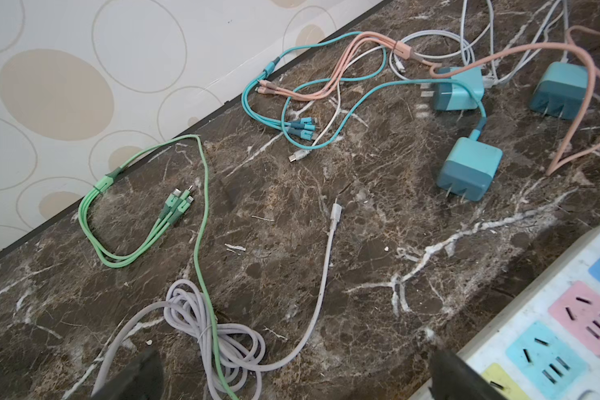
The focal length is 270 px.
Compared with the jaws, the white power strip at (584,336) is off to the right.
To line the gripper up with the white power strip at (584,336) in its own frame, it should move 19.1 centimetres right and 6.1 centimetres down.
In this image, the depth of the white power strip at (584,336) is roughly 17.8 centimetres.
